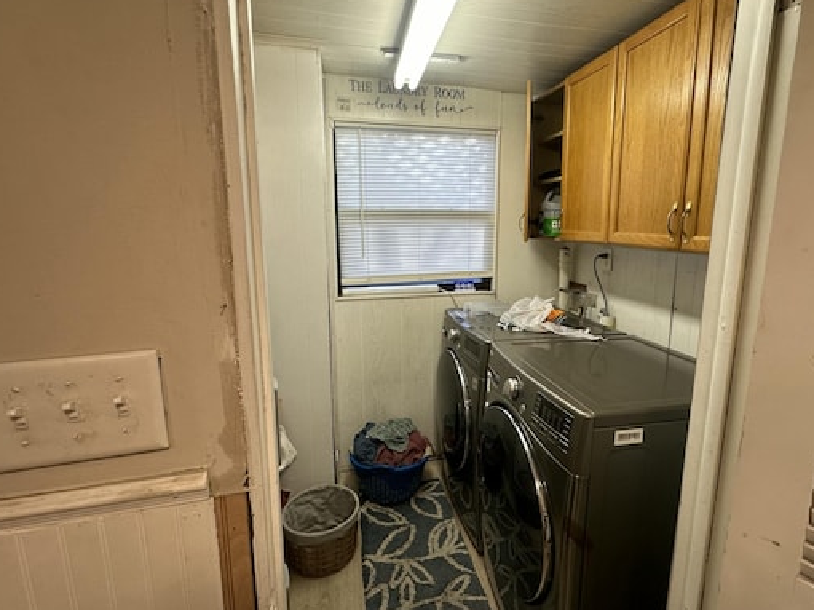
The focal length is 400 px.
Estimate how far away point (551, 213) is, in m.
2.309
